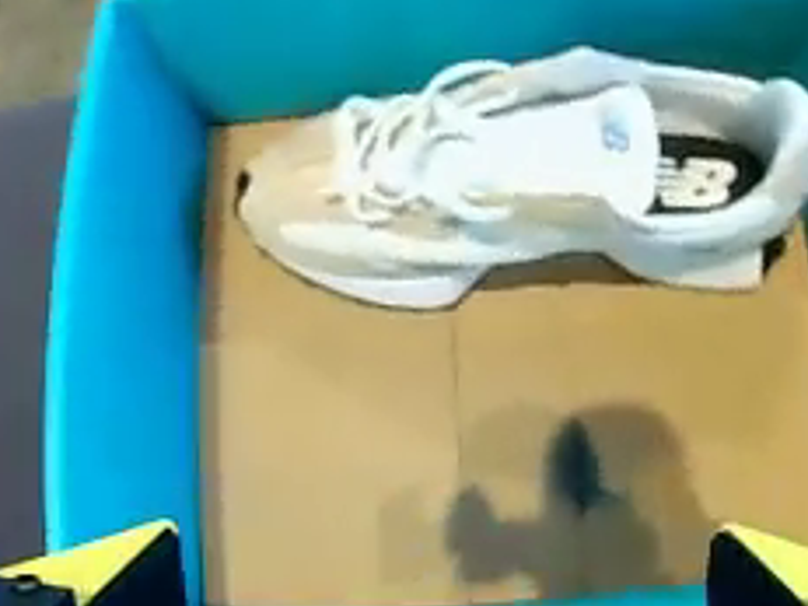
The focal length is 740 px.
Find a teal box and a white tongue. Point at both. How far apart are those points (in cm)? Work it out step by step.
Teal box: at (267, 40), depth ≈ 35.6 cm
White tongue: at (585, 145), depth ≈ 31.7 cm
Gap in the image plane ≈ 16.5 cm
Depth gap = 35.6 − 31.7 = 3.9 cm
Total distance = √(gap in the image plane² + depth gap²) = √(16.5² + 3.9²) = 17.0 cm
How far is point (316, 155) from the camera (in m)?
0.346
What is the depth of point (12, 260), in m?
0.430
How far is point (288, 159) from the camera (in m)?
0.352
